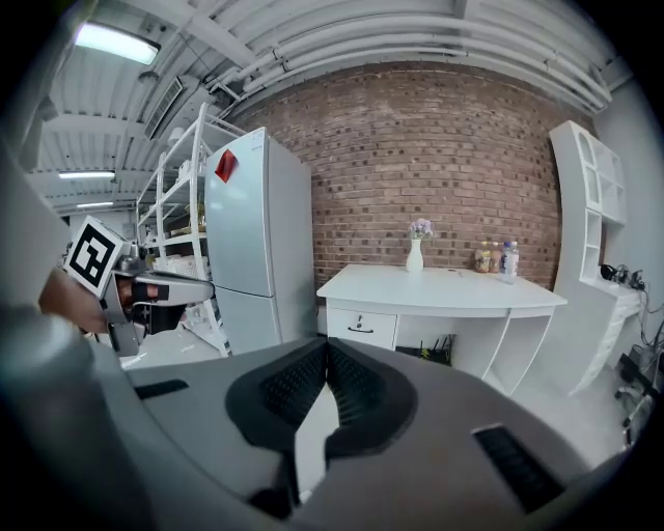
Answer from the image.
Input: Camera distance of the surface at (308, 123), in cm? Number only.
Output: 109.3
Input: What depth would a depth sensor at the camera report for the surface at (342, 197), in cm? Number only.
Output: 113.4
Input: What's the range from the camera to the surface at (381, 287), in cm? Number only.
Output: 68.8
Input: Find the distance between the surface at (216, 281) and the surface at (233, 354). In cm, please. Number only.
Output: 61.9
